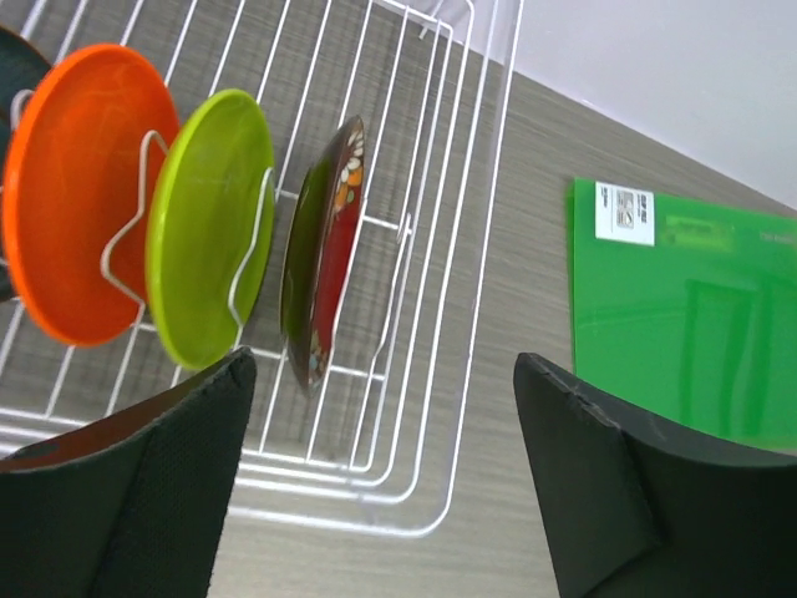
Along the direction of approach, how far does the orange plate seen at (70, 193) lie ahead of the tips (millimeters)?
about 97 mm
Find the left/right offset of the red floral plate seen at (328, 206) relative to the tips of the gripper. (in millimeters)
left: 28 mm
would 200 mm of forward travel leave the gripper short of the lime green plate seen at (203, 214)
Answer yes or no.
no
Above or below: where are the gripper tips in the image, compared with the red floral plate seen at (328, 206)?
below
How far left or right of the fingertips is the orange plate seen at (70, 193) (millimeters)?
left: 145 mm
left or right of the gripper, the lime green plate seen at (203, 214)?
left
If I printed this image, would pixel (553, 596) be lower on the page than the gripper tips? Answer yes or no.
yes
